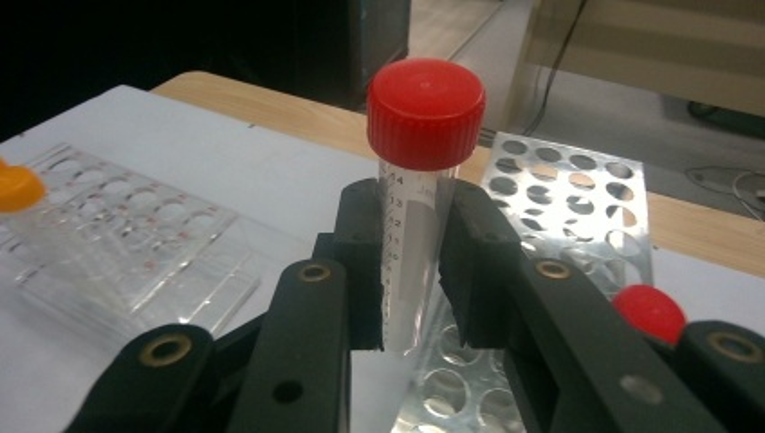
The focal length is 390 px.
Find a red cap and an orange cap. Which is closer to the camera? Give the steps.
Red cap: at (426, 96), depth: about 6.1 cm
Orange cap: at (22, 188), depth: about 17.4 cm
Comparison: 6.1 < 17.4
Closer: red cap
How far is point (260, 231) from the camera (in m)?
0.320
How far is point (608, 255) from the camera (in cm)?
21.4
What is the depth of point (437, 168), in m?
0.064
